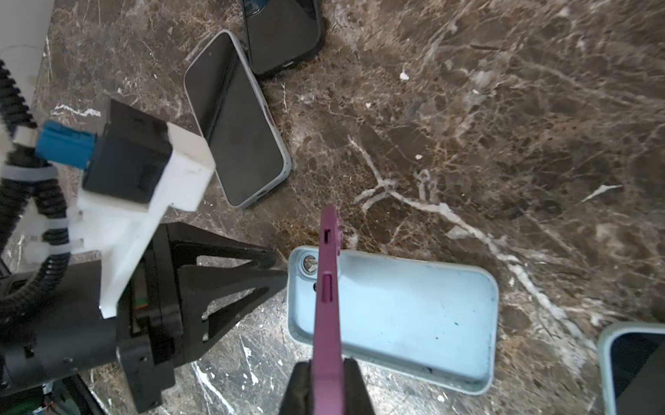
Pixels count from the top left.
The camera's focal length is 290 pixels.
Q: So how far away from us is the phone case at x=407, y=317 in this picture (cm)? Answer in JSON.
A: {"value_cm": 20.8}
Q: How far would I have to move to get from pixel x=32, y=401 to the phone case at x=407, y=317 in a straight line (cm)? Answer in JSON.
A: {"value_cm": 51.6}
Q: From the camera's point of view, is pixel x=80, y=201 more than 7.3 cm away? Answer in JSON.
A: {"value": true}
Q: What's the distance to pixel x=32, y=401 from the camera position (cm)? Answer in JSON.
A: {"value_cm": 38.2}
